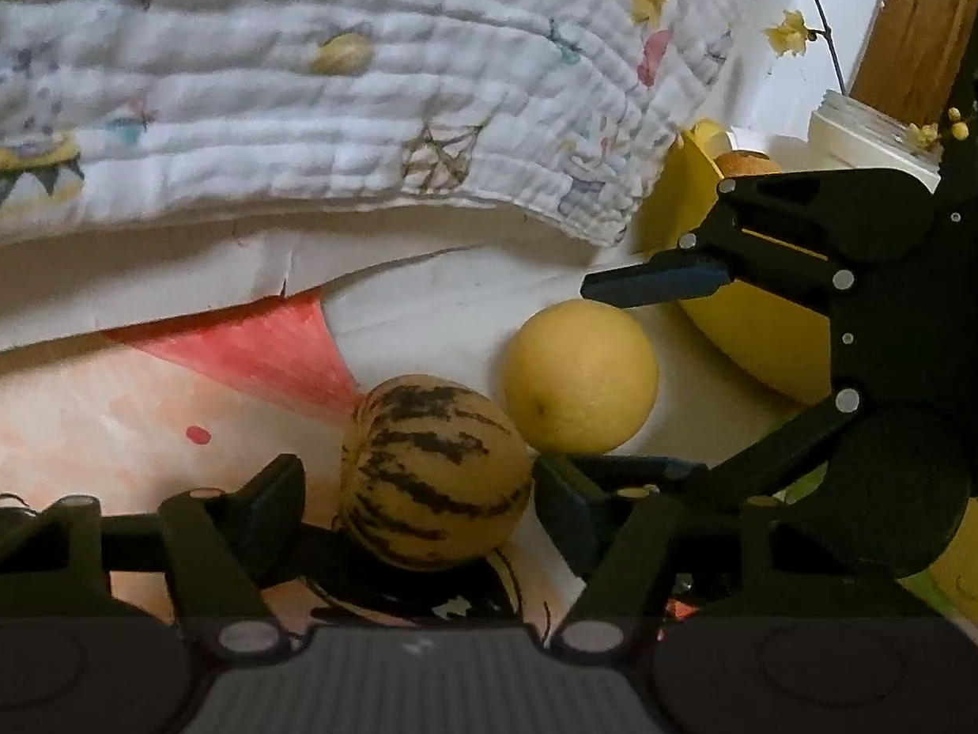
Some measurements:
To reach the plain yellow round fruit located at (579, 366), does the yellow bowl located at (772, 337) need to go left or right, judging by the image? Left.
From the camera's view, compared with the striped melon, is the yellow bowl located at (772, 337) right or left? Right.
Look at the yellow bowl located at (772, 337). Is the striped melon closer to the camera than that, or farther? Closer.
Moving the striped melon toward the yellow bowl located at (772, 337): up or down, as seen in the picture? Up.
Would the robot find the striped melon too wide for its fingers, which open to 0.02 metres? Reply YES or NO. YES.
